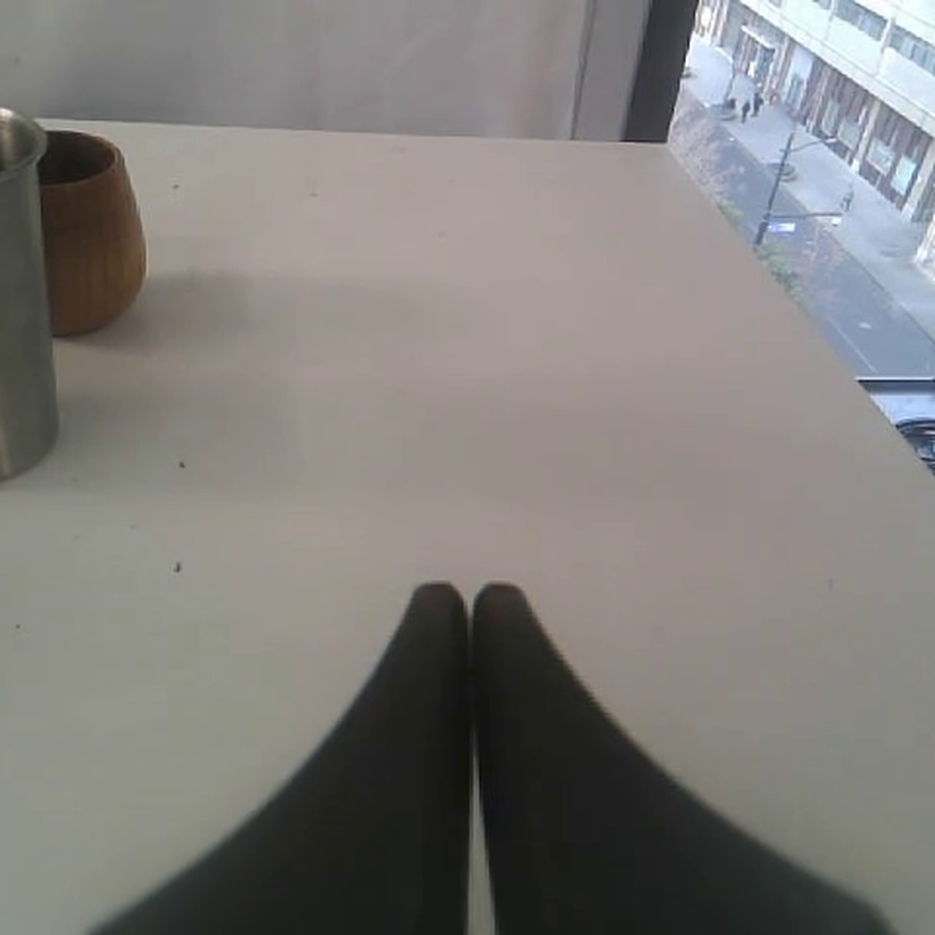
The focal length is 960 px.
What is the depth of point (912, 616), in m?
0.38
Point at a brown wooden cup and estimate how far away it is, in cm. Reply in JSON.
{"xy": [90, 219], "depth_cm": 45.0}
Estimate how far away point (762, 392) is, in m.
0.51
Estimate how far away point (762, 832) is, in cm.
29.8
